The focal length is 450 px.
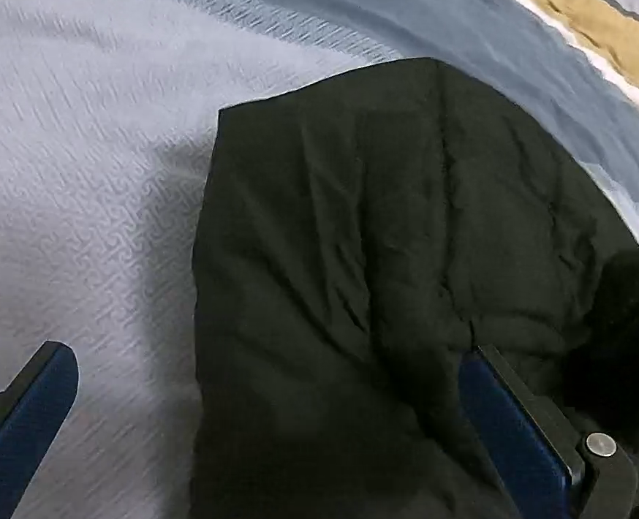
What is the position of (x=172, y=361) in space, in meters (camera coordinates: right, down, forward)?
(-0.059, 0.043, 0.175)

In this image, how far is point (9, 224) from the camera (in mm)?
160

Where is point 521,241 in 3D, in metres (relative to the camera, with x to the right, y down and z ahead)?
(0.107, -0.007, 0.221)

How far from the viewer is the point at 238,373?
13.4cm

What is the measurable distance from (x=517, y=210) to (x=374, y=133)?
97mm

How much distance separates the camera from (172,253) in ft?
0.628

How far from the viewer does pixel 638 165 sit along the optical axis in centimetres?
52.0

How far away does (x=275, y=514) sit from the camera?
0.124m

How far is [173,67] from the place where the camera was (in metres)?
0.228

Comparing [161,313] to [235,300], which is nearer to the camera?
[235,300]

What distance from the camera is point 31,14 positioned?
19.6cm

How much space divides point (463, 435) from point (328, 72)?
9.29 inches

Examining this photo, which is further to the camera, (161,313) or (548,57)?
(548,57)

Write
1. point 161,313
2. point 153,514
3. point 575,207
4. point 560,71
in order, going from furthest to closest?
1. point 560,71
2. point 575,207
3. point 161,313
4. point 153,514

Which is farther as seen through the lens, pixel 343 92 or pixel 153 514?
pixel 343 92

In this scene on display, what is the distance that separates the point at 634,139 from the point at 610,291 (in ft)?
1.666

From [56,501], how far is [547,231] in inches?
10.86

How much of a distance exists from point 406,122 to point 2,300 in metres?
0.196

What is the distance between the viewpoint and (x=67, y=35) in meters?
0.203

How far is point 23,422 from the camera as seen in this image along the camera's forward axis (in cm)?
7.3

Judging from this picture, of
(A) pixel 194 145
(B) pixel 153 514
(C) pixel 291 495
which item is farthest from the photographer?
(A) pixel 194 145

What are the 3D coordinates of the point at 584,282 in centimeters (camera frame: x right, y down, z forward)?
(16.4, 1.8, 24.4)

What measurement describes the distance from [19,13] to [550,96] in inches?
19.87
